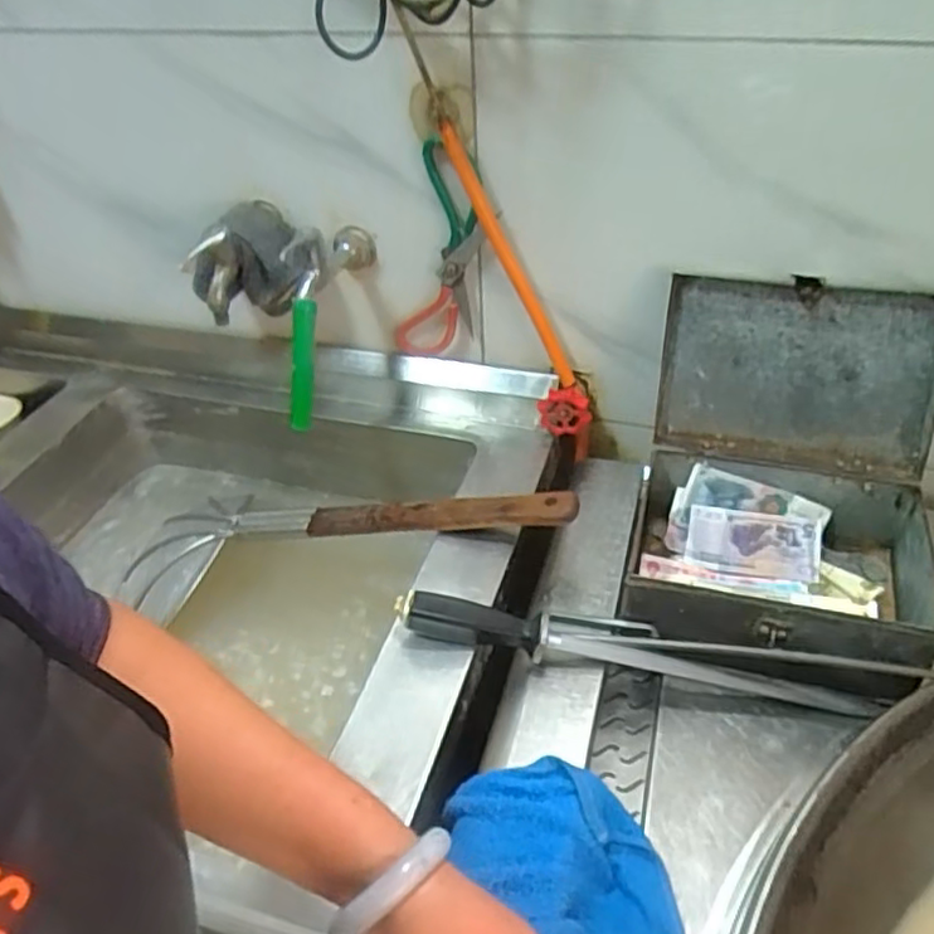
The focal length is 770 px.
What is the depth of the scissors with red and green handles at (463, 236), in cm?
69.7
